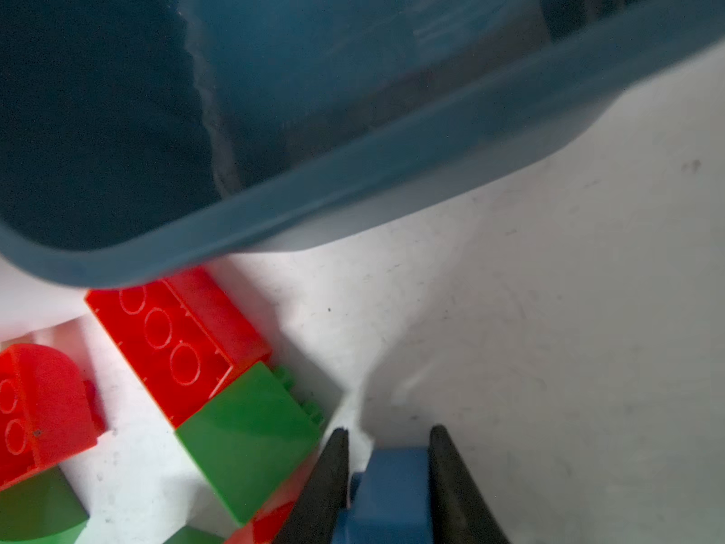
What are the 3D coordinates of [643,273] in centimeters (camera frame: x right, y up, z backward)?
(7.6, 0.0, -7.6)

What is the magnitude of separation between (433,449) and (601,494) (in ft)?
0.158

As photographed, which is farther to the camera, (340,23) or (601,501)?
(340,23)

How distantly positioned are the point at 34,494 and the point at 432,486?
18.3 cm

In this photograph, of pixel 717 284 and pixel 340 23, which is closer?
pixel 717 284

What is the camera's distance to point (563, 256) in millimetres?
83

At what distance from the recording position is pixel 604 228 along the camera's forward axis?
0.079 metres

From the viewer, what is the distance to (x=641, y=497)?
7.6cm

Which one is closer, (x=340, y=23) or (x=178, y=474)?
(x=340, y=23)

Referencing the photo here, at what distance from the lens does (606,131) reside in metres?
0.079

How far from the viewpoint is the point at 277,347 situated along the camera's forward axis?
120 millimetres

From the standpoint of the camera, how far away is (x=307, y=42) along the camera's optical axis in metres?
0.111

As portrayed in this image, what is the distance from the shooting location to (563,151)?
0.083 m

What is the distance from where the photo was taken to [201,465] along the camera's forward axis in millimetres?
93

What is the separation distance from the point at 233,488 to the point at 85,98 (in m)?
0.110

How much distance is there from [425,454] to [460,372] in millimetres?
26

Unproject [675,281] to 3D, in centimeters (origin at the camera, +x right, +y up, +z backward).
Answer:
(8.3, -0.2, -7.3)
